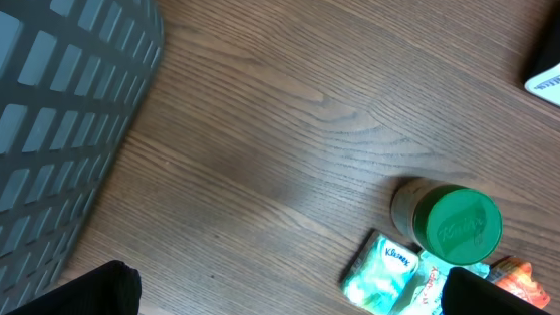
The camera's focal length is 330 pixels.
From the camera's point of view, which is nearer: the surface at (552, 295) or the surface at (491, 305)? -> the surface at (491, 305)
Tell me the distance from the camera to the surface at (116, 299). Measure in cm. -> 8.7 cm
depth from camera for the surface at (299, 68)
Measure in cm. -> 34.0 cm
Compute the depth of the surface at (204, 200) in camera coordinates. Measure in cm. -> 34.5 cm
